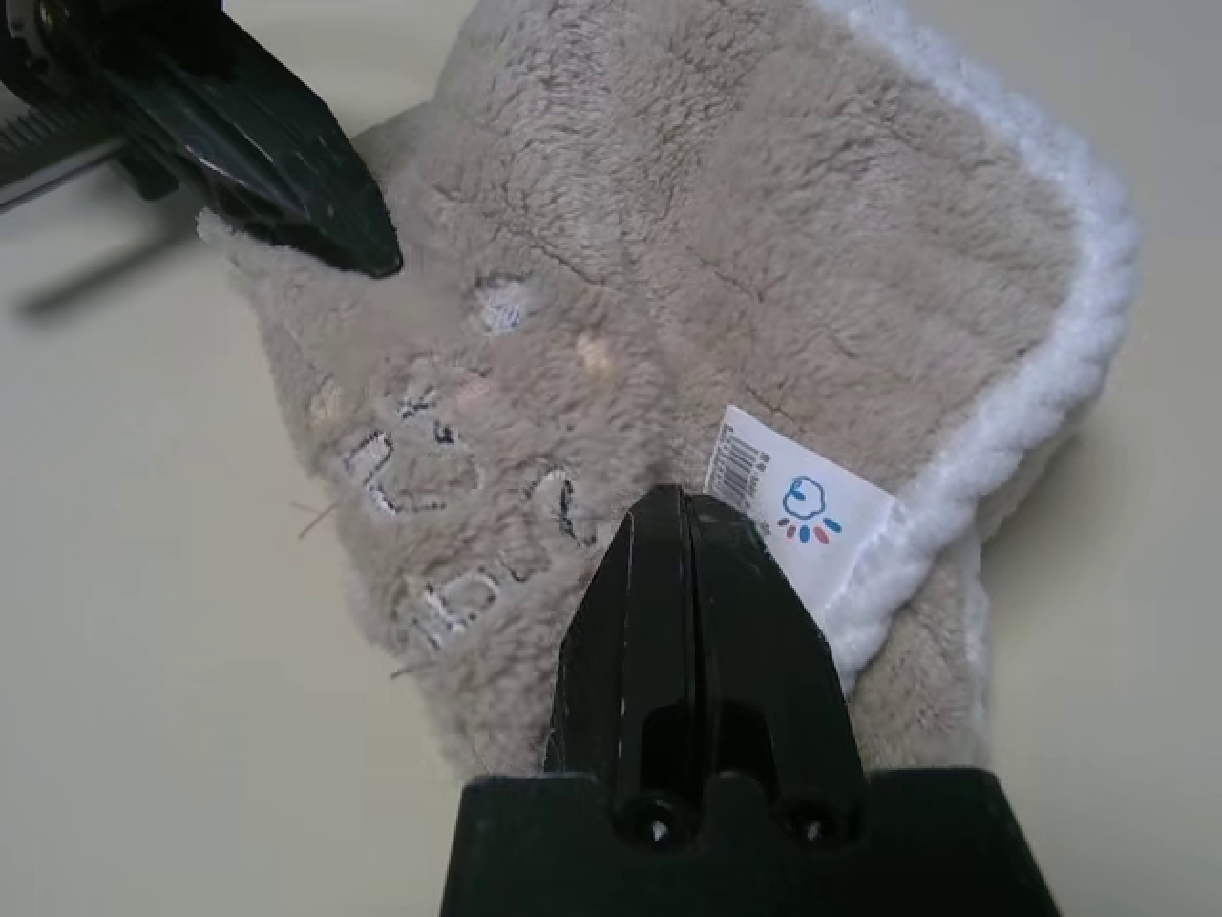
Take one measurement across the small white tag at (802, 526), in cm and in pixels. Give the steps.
True size ≈ 2.6 cm
Edges: (708, 473), (856, 557)
Size in the image = √((856 − 708)² + (557 − 473)²) = 170 px
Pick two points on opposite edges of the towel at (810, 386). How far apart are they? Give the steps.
True size ≈ 13.9 cm
Edges: (275, 386), (1100, 386)
Size in the image = 1100 − 275 = 825 px
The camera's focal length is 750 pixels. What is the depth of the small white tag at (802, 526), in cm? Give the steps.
Depth = focal length × true size / size in the image = 750 × 2.6 / 170 = 11.5 cm
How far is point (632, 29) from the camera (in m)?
0.147
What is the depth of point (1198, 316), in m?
0.177
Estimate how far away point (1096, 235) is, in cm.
11.4
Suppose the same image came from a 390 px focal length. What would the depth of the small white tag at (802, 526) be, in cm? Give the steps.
Depth = focal length × true size / size in the image = 390 × 2.6 / 170 = 6.0 cm
